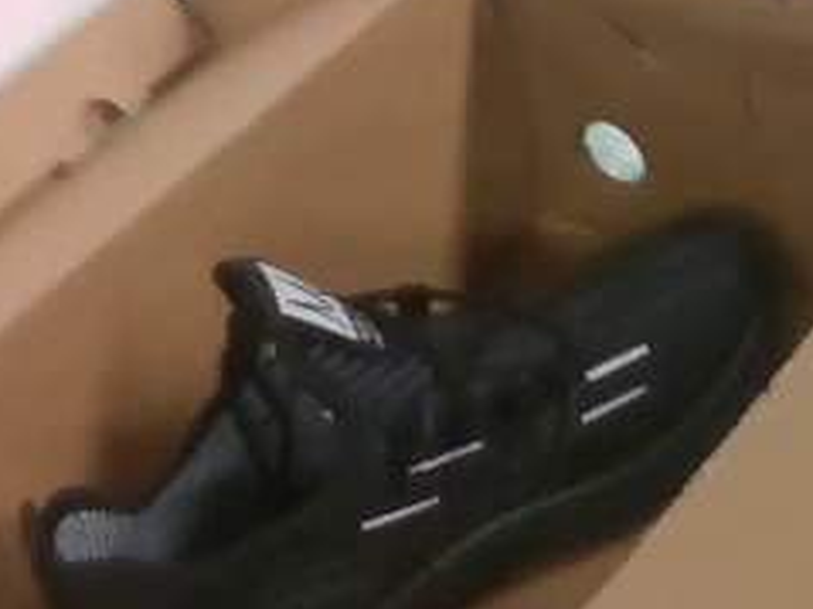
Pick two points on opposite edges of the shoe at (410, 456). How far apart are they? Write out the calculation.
Physical size ≈ 12.5 cm
Endpoints: (247, 261), (511, 576)
Apparent size = √((511 − 247)² + (576 − 261)²) = 411 px
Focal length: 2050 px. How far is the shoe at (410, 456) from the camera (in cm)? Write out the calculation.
Distance from the camera = focal length × physical size ÷ apparent size = 2050 × 12.5 ÷ 411 = 62.3 cm
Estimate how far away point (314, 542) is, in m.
0.561
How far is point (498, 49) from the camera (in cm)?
71.4
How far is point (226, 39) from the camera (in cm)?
84.0
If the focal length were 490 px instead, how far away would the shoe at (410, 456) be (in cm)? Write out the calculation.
Distance from the camera = focal length × physical size ÷ apparent size = 490 × 12.5 ÷ 411 = 14.9 cm
